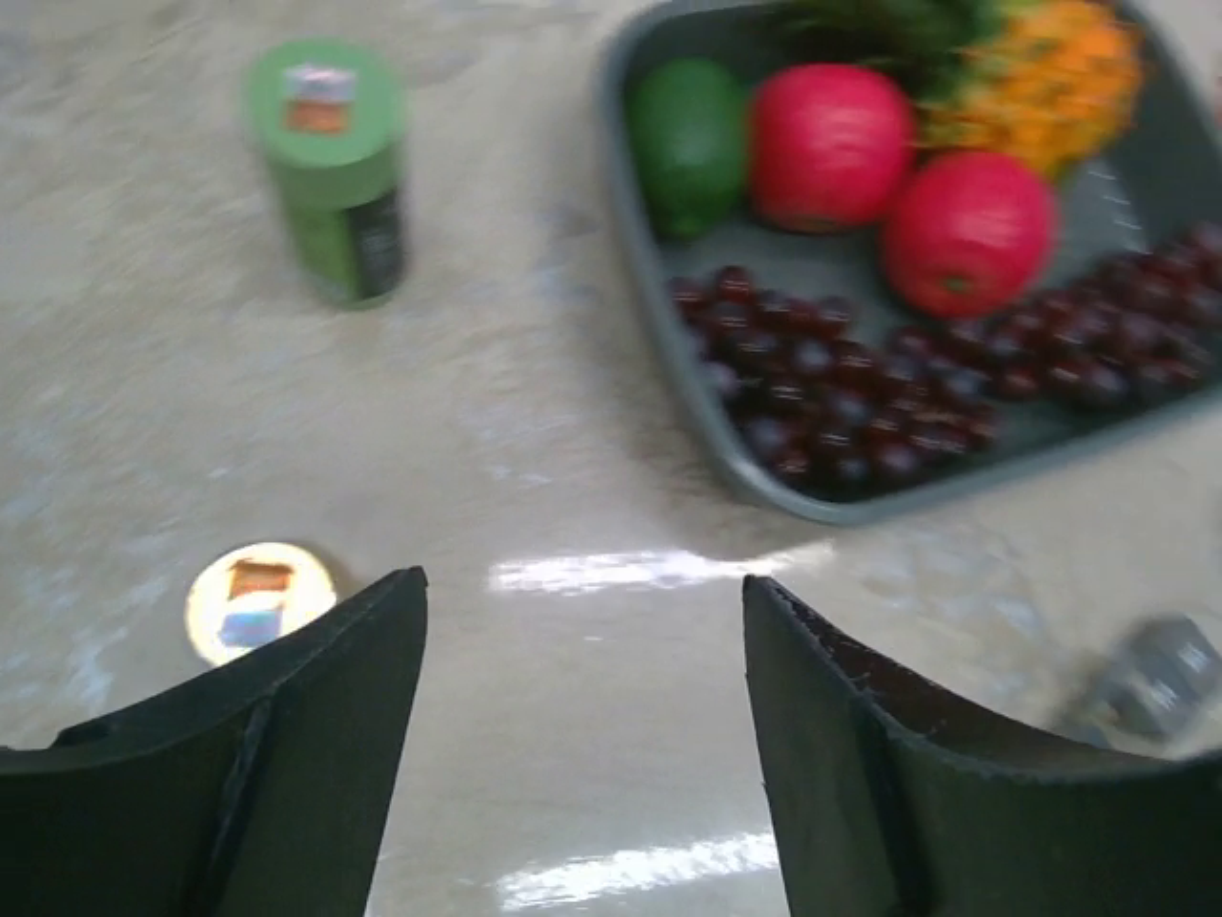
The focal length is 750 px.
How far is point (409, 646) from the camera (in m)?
0.134
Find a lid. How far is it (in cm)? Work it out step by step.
Pixel: (337, 161)
Opposite edges: (325, 41), (325, 207)
Size in pixels = 207 - 41 = 166 px
True size ≈ 5.4 cm
Distance from the camera = focal length * true size / size in pixels = 750 * 5.4 / 166 = 24.4 cm
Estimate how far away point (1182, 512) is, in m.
0.417
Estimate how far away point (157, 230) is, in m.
0.325
